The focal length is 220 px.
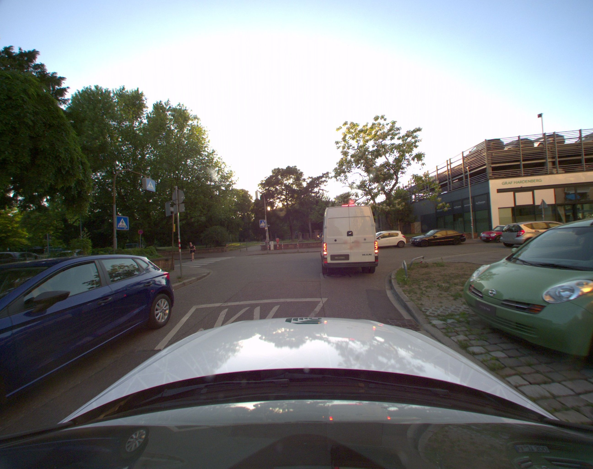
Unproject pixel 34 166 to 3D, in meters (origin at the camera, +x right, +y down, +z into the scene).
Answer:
(-6.24, -1.55, 5.21)

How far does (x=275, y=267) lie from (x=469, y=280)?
8.71 meters

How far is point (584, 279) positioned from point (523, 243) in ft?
4.92

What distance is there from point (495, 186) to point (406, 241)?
11079 mm

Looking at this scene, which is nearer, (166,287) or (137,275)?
(137,275)

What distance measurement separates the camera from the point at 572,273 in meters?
2.60

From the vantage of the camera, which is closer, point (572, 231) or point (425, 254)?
point (572, 231)

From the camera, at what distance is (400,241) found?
19.8m

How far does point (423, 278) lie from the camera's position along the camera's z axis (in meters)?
6.51

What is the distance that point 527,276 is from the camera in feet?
9.49

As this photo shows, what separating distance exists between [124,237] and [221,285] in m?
35.5

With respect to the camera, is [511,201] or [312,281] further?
[511,201]

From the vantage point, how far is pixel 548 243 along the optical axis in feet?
10.7

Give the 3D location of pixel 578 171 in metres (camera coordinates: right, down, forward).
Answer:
(26.10, -5.74, 20.84)

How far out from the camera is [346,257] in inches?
305

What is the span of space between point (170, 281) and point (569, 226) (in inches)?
265

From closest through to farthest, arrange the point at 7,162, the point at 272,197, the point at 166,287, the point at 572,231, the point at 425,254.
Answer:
the point at 572,231
the point at 166,287
the point at 7,162
the point at 425,254
the point at 272,197

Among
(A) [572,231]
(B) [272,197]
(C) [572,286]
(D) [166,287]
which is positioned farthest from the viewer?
(B) [272,197]

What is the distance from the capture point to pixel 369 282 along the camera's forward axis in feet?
23.6

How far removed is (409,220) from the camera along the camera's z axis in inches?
1252

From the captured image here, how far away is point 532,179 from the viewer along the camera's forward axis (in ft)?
70.0

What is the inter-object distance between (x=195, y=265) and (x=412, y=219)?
28.6 m

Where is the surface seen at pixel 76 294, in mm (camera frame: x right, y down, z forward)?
(-2562, 686, 2532)
